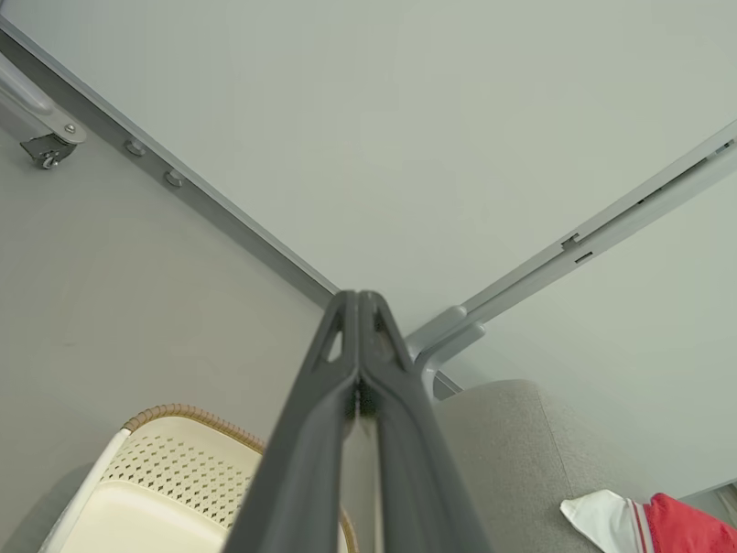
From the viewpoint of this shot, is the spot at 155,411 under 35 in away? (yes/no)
Yes.
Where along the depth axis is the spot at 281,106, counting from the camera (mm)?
Around 724 mm.
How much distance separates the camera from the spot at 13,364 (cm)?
Around 47.4 cm.
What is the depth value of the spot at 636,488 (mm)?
Around 666 mm.
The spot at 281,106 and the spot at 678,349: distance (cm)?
Around 96.2 cm.
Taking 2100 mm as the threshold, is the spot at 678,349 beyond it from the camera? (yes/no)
No.
